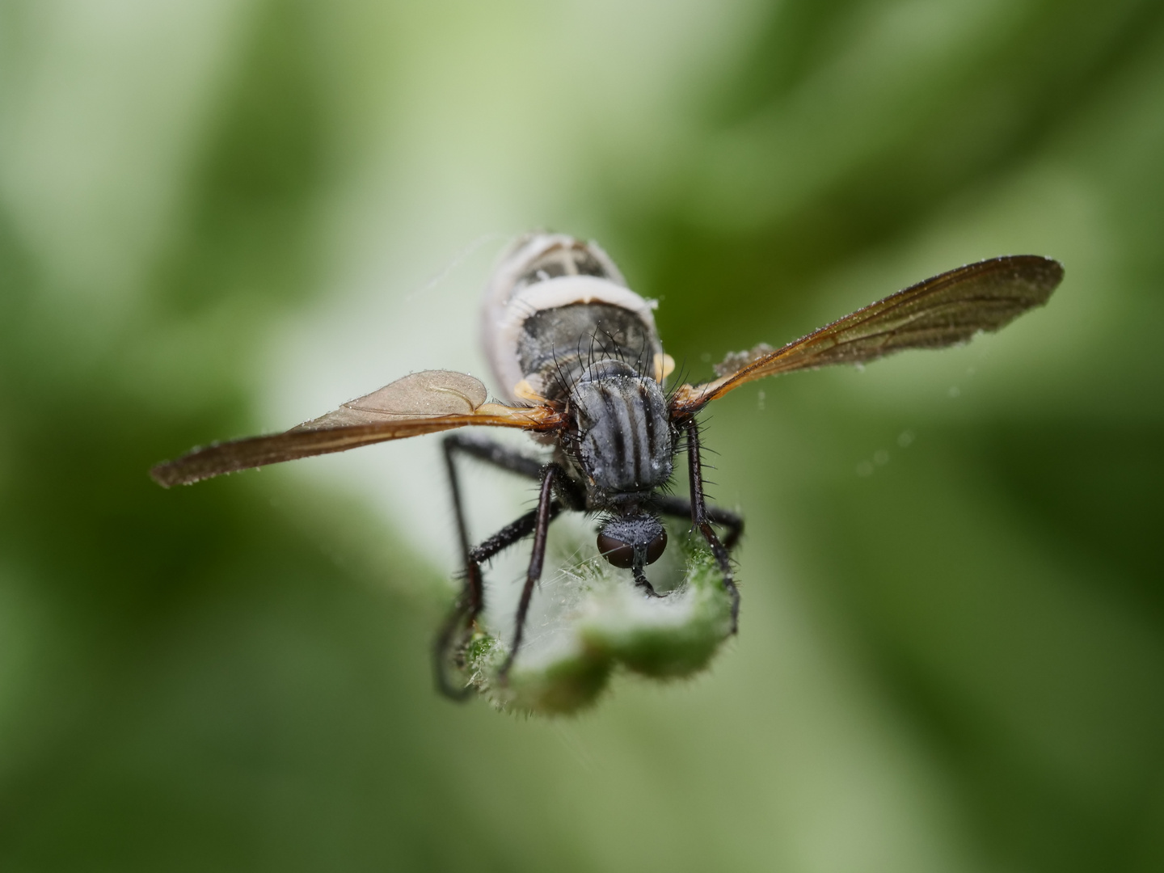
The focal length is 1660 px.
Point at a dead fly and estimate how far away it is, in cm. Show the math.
Location: (605, 402)
Endpoints: (166, 486), (1052, 290)
Span in the image = sqrt((1052 - 166)**2 + (486 - 290)**2) = 907 px
Physical span ~ 1.9 cm
Distance = focal length * physical span / span in the image = 1660 * 1.9 / 907 = 3.5 cm
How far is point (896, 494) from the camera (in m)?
0.045
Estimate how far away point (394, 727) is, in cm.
4.2
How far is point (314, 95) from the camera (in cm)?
4.4
